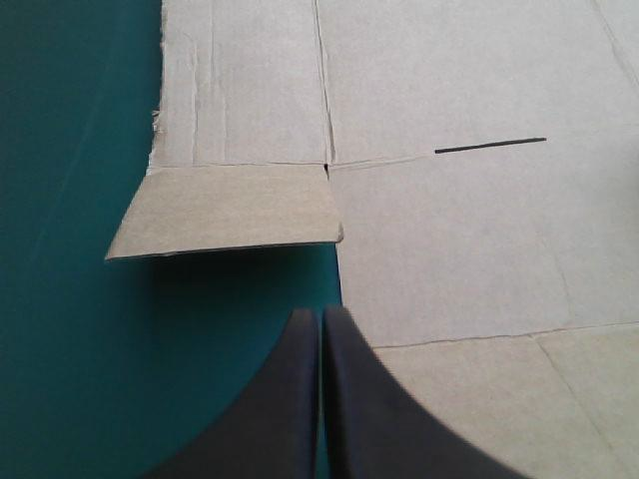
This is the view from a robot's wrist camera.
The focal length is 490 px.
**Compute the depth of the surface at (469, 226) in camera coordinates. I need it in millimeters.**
245 mm

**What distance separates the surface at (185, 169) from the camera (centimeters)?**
26.8 cm

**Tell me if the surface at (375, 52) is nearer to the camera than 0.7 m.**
Yes

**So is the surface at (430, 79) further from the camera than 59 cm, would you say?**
No

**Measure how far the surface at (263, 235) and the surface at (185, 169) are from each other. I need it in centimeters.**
8.7 cm

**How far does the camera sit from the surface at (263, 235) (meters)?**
0.204 m

